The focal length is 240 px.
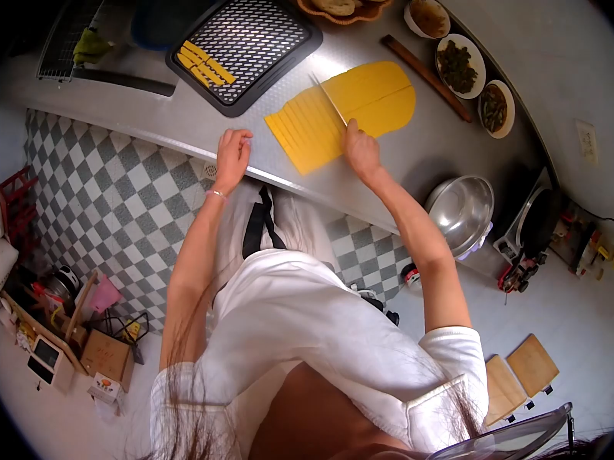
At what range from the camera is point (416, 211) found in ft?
1.180

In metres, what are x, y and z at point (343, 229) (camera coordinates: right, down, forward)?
(0.234, -0.003, 1.516)

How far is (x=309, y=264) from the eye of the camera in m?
0.396

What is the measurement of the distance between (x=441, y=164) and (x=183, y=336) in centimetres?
72.2

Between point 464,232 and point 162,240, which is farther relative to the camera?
point 162,240

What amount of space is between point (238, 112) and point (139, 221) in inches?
51.72

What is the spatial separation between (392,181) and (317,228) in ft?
0.715

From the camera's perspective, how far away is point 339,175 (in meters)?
0.520

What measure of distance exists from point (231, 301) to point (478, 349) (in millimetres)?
350

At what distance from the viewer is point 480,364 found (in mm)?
176

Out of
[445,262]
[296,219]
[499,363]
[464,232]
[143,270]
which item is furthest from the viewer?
[143,270]

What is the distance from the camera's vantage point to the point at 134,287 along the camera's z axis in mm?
1575

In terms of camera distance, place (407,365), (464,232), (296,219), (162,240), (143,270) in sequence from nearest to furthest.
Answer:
(407,365)
(296,219)
(464,232)
(162,240)
(143,270)

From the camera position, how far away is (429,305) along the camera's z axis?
285 millimetres

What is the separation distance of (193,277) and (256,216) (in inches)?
8.15

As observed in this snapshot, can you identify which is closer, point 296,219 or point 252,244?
point 252,244

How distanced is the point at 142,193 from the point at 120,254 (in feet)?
2.045

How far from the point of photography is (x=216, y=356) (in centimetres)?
19.2

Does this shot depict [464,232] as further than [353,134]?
Yes

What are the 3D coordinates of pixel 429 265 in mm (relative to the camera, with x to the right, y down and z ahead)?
(192, 56, 333)

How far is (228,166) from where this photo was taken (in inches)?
16.57

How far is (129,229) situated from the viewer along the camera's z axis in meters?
1.325

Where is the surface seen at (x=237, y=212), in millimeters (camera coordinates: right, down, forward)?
(-168, -43, 553)
